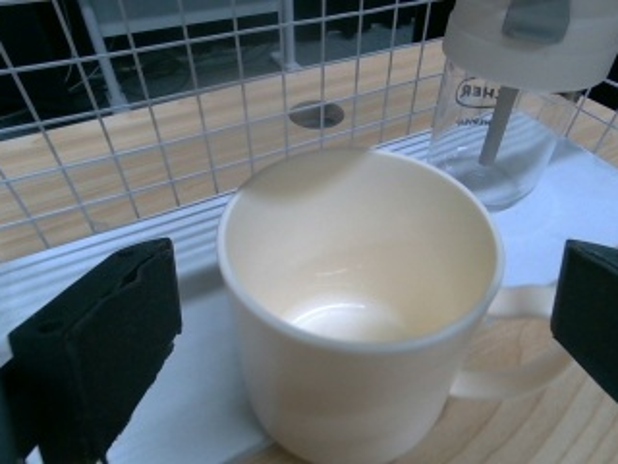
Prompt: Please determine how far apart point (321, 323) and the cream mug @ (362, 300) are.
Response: roughly 2.2 cm

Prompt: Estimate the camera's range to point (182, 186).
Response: roughly 29.7 cm

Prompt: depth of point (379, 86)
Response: roughly 40.8 cm

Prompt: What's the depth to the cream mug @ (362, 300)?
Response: roughly 20.1 cm

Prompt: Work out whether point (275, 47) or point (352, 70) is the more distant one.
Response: point (275, 47)

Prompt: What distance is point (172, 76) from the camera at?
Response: roughly 174.2 cm

